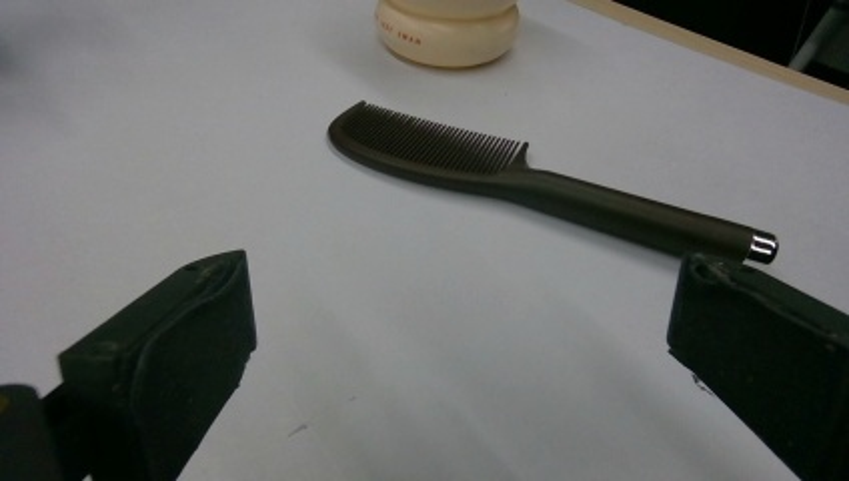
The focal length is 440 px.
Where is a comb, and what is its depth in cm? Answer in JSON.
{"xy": [521, 181], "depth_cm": 20.2}
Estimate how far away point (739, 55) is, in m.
0.387
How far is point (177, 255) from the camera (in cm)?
18.2
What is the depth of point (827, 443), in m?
0.064
